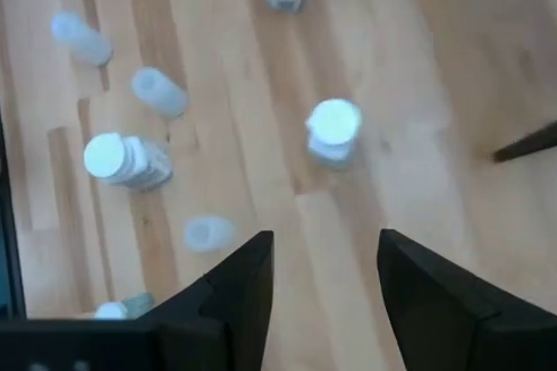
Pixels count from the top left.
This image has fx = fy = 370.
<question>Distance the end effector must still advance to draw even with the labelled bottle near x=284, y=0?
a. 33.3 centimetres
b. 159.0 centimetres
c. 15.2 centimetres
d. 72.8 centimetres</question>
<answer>a.</answer>
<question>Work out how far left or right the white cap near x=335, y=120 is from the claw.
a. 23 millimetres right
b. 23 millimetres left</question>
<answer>a.</answer>
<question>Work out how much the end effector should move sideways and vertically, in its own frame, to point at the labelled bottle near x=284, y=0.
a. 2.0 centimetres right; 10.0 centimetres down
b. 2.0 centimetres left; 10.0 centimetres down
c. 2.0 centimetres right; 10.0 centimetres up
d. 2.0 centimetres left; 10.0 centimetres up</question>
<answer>d.</answer>
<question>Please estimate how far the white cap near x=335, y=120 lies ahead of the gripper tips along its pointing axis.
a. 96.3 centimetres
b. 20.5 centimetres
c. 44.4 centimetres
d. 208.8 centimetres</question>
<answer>b.</answer>
